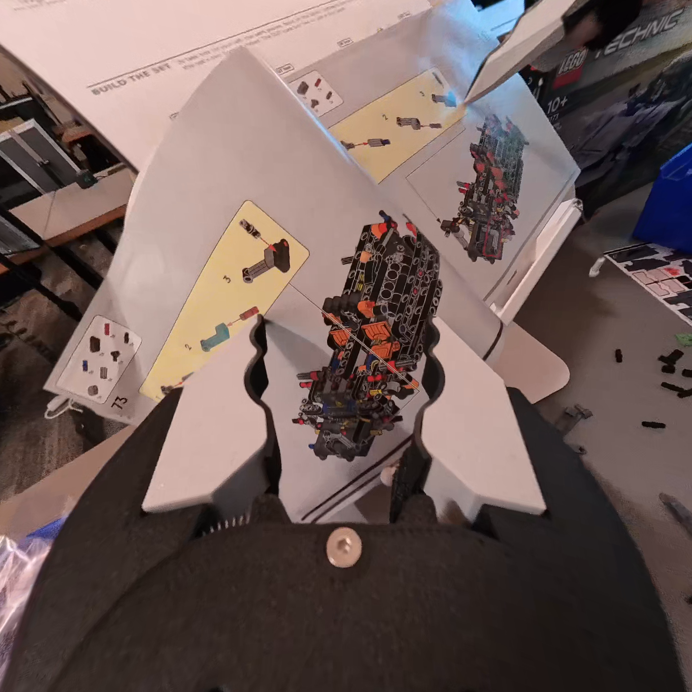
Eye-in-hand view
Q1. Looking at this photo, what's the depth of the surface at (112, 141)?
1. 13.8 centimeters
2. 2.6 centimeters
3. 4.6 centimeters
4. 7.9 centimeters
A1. 1

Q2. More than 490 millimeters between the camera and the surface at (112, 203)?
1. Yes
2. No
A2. 1

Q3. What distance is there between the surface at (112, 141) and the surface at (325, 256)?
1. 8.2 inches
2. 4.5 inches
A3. 2

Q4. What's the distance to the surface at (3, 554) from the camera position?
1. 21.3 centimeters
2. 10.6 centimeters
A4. 1

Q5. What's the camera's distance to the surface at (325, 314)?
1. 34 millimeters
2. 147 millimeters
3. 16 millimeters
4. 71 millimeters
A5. 2

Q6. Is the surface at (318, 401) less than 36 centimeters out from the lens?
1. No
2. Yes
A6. 2

